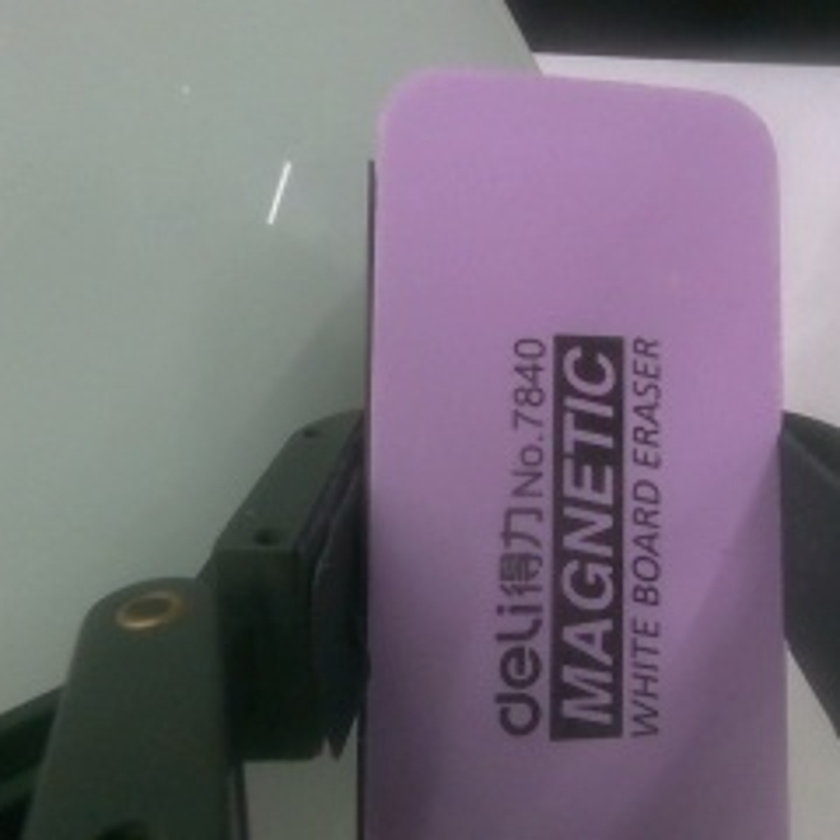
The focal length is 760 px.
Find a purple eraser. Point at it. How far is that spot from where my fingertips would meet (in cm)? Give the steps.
Where the fingertips would meet: pixel (555, 470), depth: about 11.4 cm
Purple eraser: pixel (575, 694), depth: about 7.8 cm
Ahead = object depth - fingertip depth = 7.8 - 11.4 = -3.6 cm
Right of the fingertips: about -0.1 cm
Down from the fingertips: about 2.1 cm
Distance = sqrt(ahead^2 + right^2 + down^2) = sqrt((-3.6)^2 + (-0.1)^2 + 2.1^2) = 4.2 cm
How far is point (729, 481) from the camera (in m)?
0.083
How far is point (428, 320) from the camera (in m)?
0.081
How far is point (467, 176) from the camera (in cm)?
8.3
